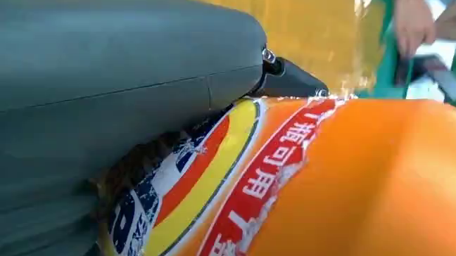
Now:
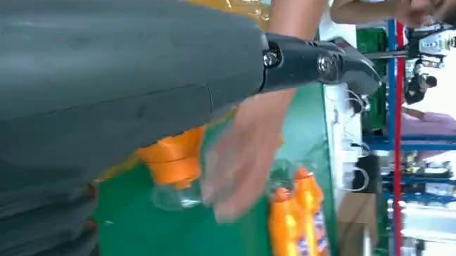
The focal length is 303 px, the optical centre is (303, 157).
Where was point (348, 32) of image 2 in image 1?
[444, 52]
